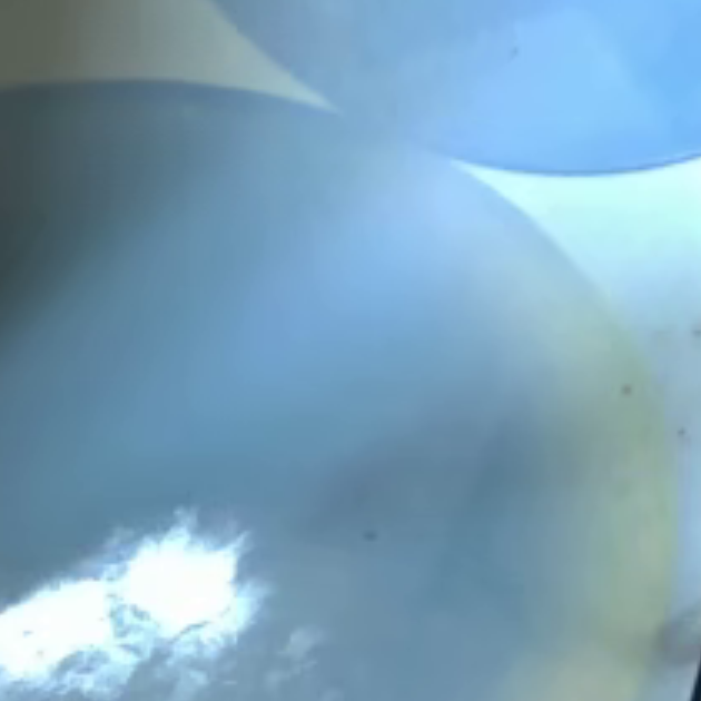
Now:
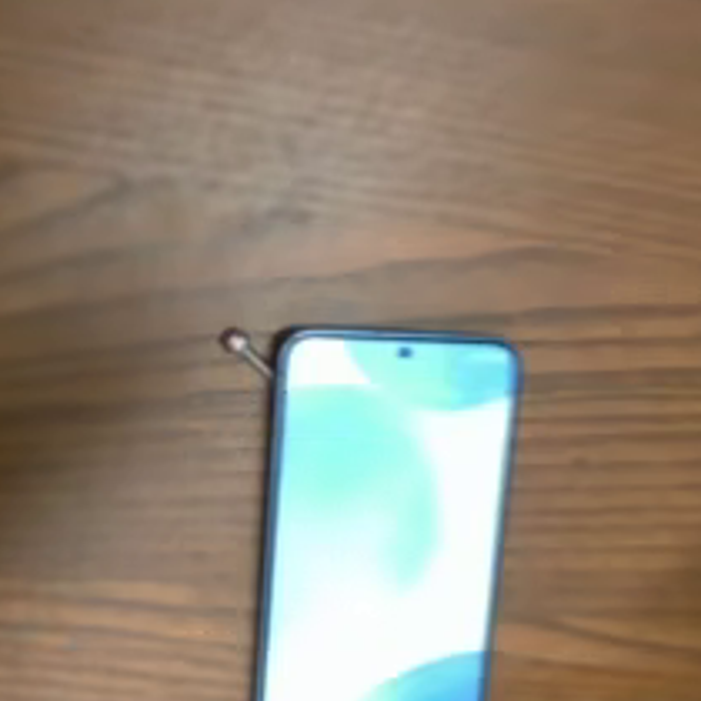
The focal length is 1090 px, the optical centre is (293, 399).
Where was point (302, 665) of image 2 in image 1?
out of view
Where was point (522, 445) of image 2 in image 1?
out of view
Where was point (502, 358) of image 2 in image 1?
out of view
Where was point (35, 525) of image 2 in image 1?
out of view
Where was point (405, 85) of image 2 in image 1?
out of view
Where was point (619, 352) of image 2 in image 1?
out of view
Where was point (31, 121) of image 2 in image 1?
out of view
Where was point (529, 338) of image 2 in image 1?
out of view
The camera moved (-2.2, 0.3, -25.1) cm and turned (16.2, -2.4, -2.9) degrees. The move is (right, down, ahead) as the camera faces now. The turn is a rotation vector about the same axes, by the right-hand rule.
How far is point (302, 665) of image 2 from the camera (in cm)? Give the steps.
Same point in image 1: out of view, so can't triangulate
Depth by eye ≈ 33.6 cm
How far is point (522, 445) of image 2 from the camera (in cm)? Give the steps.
Same point in image 1: out of view, so can't triangulate
Depth by eye ≈ 34.8 cm
